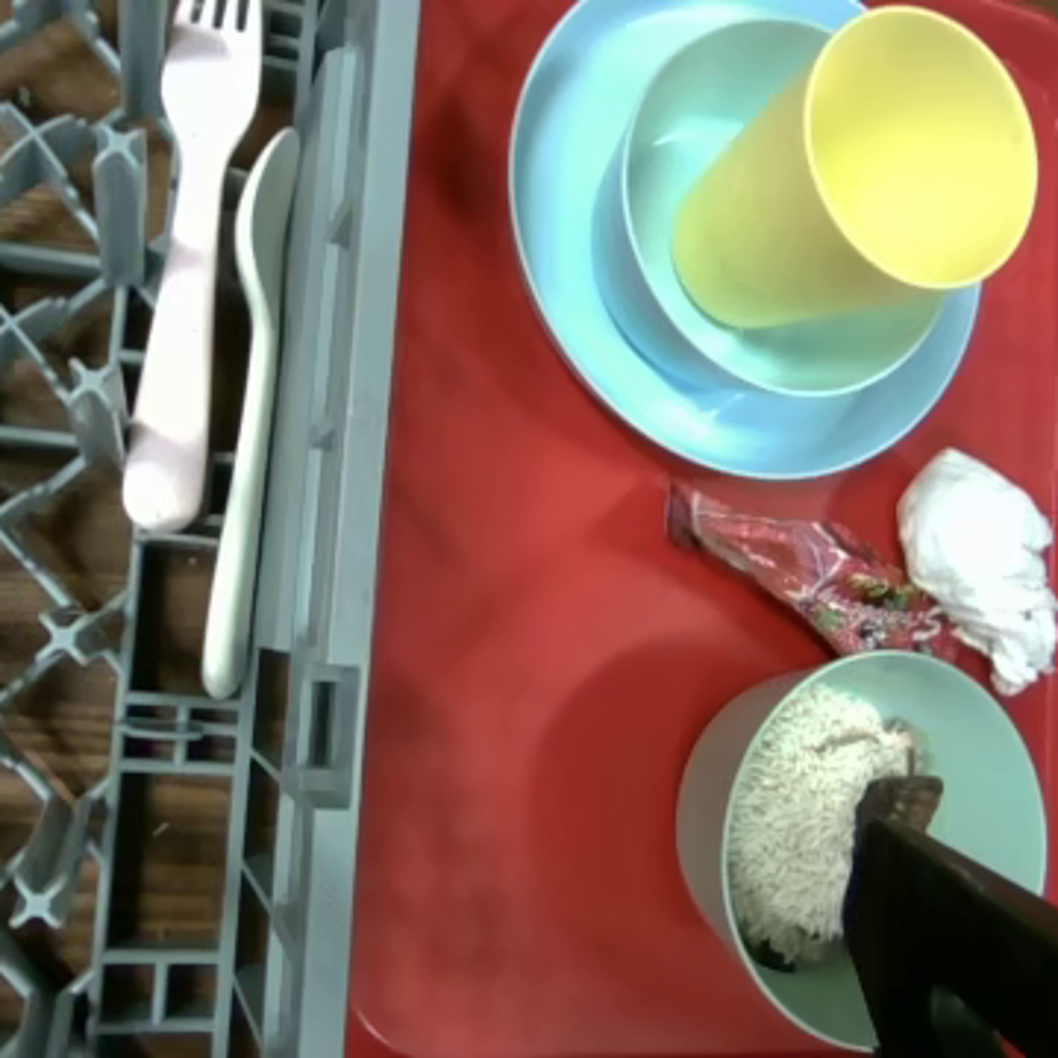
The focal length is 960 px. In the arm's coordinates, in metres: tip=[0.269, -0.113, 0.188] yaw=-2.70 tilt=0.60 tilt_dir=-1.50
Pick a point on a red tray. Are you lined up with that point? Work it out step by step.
Red tray: pixel (571, 645)
Spot straight below the gripper: (228, 710)
Error right in the picture ≈ 0.112 m
Error up in the picture ≈ 0.020 m
Picture right, in the arm's axes = (cos(yaw), sin(yaw)) = (cos(-2.70), sin(-2.70)) = (-0.904, -0.427)
Picture up, in the arm's axes = (-sin(yaw), cos(yaw)) = (0.427, -0.904)
Move = error right × picture right + error up × picture up = 0.112 × (-0.904, -0.427) + 0.020 × (0.427, -0.904) = (-0.093, -0.066) m
Target = tip + move = (0.269, -0.113) + (-0.093, -0.066) = (0.176, -0.179) m
Length of the move = √((-0.093)² + (-0.066)²) = 0.114 m
Lined up (within 0.02 m)? 0.114 ≥ 0.02, so no
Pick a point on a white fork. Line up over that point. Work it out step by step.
White fork: pixel (210, 72)
Spot straight below the gripper: (228, 710)
Error right in the picture ≈ -0.014 m
Error up in the picture ≈ 0.172 m
Picture right, in the arm's axes = (cos(yaw), sin(yaw)) = (cos(-2.70), sin(-2.70)) = (-0.904, -0.427)
Picture up, in the arm's axes = (-sin(yaw), cos(yaw)) = (0.427, -0.904)
Move = error right × picture right + error up × picture up = -0.014 × (-0.904, -0.427) + 0.172 × (0.427, -0.904) = (0.086, -0.150) m
Target = tip + move = (0.269, -0.113) + (0.086, -0.150) = (0.355, -0.263) m
Length of the move = √(0.086² + (-0.150)²) = 0.173 m
Lined up before moving (within 0.02 m)? 0.173 ≥ 0.02, so no
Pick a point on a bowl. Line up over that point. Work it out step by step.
Bowl: pixel (988, 821)
Spot straight below the gripper: (228, 710)
Error right in the picture ≈ 0.239 m
Error up in the picture ≈ -0.035 m
Picture right, in the arm's axes = (cos(yaw), sin(yaw)) = (cos(-2.70), sin(-2.70)) = (-0.904, -0.427)
Picture up, in the arm's axes = (-sin(yaw), cos(yaw)) = (0.427, -0.904)
Move = error right × picture right + error up × picture up = 0.239 × (-0.904, -0.427) + (-0.035) × (0.427, -0.904) = (-0.231, -0.070) m
Target = tip + move = (0.269, -0.113) + (-0.231, -0.070) = (0.038, -0.183) m
Length of the move = √((-0.231)² + (-0.070)²) = 0.241 m
Lined up before moving (within 0.02 m)? 0.241 ≥ 0.02, so no
